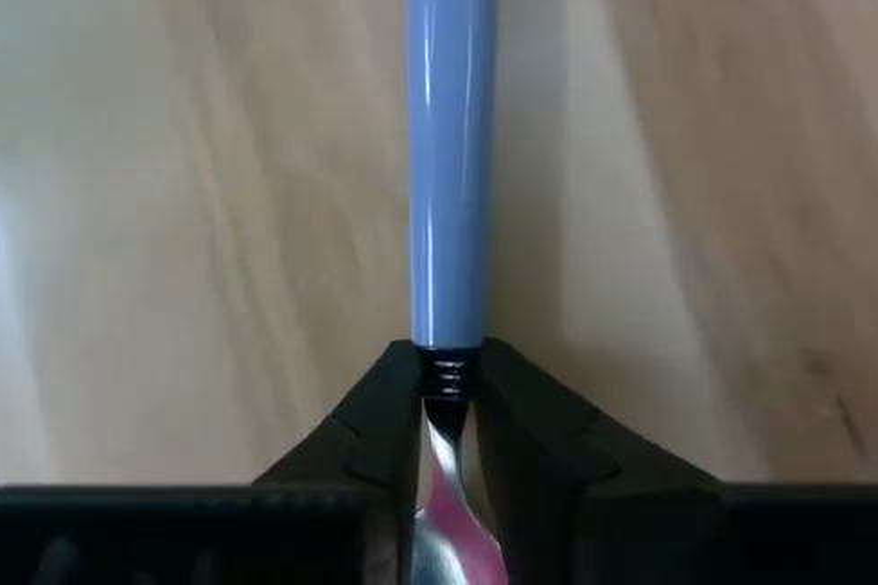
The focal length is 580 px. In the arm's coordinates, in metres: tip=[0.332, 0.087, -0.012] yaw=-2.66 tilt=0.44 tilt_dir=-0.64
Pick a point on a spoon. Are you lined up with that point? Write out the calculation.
Spoon: at (456, 557)
Where the gripper would land: (452, 368)
Error right in the picture ≈ 0.001 m
Error up in the picture ≈ -0.030 m
Picture right, in the arm's axes = (cos(yaw), sin(yaw)) = (cos(-2.66), sin(-2.66)) = (-0.886, -0.463)
Picture up, in the arm's axes = (-sin(yaw), cos(yaw)) = (0.463, -0.886)
Move = error right × picture right + error up × picture up = 0.001 × (-0.886, -0.463) + (-0.030) × (0.463, -0.886) = (-0.015, 0.026) m
Goal = tip + move = (0.332, 0.087) + (-0.015, 0.026) = (0.317, 0.113) m
Length of the move = √((-0.015)² + 0.026²) = 0.030 m
Lined up (within 0.02 m)? 0.030 ≥ 0.02, so no
